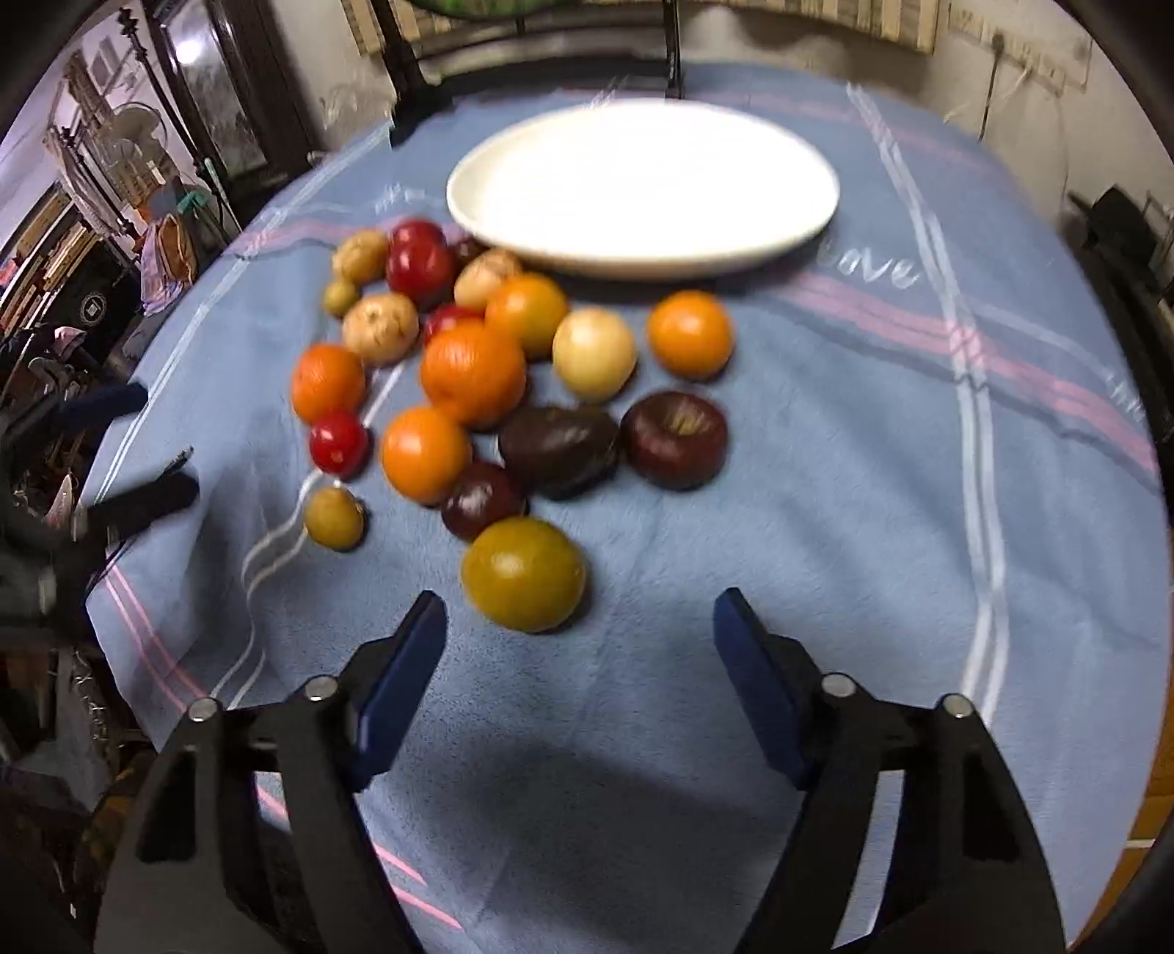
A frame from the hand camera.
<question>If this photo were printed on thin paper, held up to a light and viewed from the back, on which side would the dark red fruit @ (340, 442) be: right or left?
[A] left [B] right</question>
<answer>B</answer>
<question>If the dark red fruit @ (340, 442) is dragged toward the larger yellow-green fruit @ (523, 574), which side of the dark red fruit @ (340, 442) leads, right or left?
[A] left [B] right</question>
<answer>B</answer>
